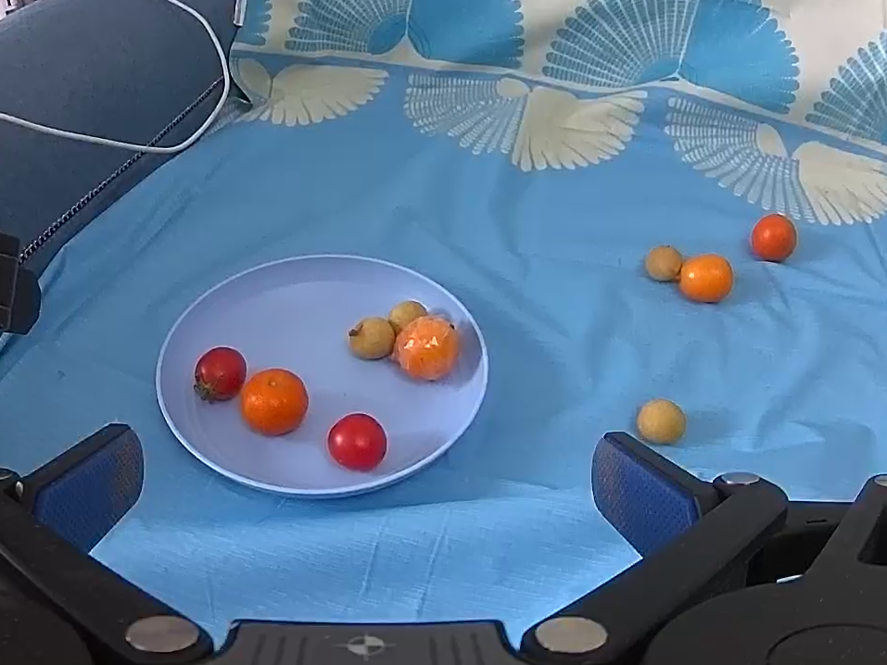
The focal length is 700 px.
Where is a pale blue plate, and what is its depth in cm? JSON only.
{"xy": [285, 312], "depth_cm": 45.1}
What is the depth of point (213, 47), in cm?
67.3
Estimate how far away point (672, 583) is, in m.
0.064
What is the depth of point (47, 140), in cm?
47.0
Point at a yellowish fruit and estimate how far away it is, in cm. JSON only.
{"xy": [661, 420], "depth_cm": 35.8}
